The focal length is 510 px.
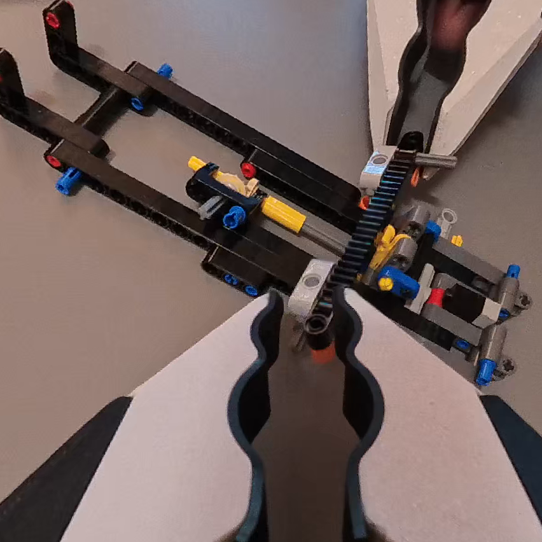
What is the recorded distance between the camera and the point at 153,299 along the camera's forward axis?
6.93 inches

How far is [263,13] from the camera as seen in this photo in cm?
26.8

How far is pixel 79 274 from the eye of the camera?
0.174 m

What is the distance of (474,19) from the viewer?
241 mm

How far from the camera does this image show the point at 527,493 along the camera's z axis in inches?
2.70

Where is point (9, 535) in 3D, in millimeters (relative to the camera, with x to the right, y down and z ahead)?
(-35, 36, 67)

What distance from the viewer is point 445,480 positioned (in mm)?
72

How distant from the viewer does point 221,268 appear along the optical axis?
7.10 inches

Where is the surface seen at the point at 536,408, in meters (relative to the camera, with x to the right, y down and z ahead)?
(0.107, 0.056, 0.193)

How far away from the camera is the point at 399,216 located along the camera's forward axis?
20.2 cm

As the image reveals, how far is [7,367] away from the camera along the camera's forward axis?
153mm
